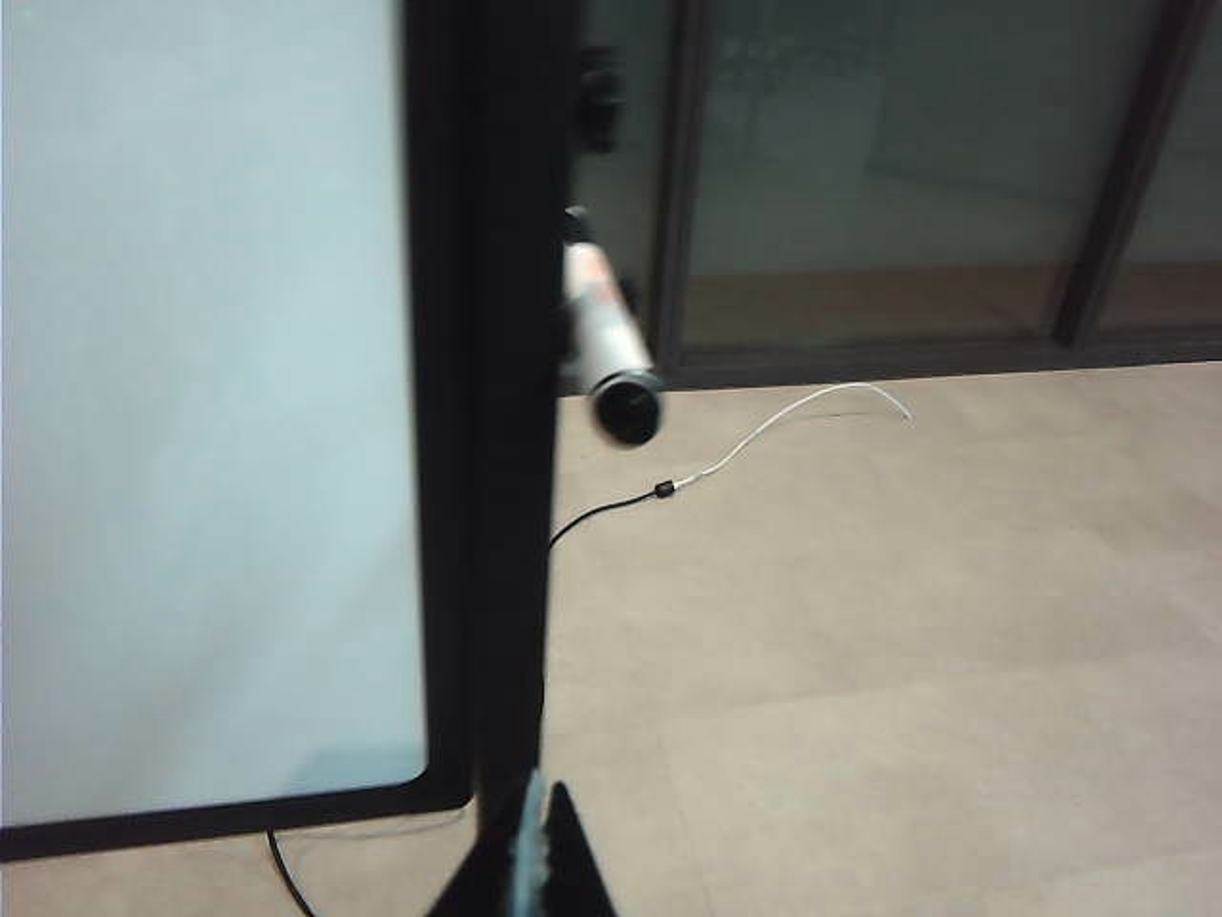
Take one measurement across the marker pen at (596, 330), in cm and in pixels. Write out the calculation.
Actual span ~ 1.5 cm
Edge pixels: (573, 340), (631, 316)
Span in pixels = sqrt((631 - 573)**2 + (340 - 316)**2) = 63 px
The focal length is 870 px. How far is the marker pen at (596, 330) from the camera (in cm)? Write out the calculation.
Depth = focal length * actual span / span in pixels = 870 * 1.5 / 63 = 20.7 cm
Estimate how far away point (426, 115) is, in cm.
18.4
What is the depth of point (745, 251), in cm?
191.2
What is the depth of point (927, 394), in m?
2.120
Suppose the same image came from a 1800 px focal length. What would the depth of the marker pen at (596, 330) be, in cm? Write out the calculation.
Depth = focal length * actual span / span in pixels = 1800 * 1.5 / 63 = 42.9 cm
